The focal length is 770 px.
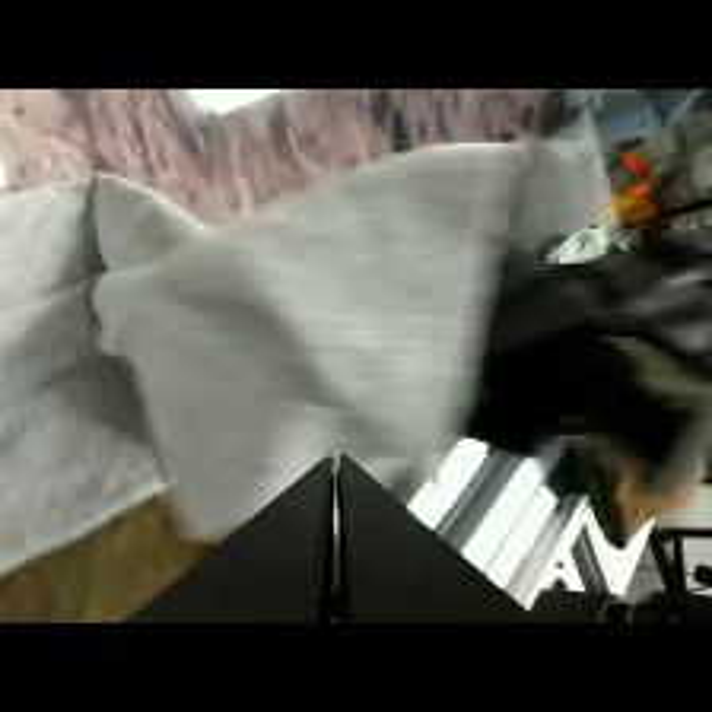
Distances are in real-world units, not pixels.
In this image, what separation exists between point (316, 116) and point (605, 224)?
1.752 ft

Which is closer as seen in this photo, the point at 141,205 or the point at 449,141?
the point at 141,205

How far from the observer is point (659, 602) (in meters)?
0.727

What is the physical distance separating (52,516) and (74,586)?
4.2 cm

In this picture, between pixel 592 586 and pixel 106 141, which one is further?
pixel 592 586

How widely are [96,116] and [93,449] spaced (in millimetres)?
185

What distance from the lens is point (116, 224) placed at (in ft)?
1.401

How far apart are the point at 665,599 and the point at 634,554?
24.0 centimetres

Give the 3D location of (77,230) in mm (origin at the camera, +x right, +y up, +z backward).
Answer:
(-138, 75, -414)

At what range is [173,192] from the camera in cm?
46.1

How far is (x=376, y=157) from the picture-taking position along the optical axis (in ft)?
2.034

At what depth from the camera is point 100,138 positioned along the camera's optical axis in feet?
1.385

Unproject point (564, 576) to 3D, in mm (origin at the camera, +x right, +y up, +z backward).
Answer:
(243, -218, -796)

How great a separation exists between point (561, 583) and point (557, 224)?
39.3 centimetres

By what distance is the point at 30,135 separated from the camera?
400mm

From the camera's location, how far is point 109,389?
0.433 metres

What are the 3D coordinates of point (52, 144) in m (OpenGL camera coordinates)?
(-0.149, 0.119, -0.407)

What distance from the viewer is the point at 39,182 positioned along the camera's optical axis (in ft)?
1.300

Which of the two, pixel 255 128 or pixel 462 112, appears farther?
pixel 462 112

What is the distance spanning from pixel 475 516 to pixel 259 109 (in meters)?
0.418

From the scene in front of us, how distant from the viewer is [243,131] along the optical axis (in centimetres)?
50.6
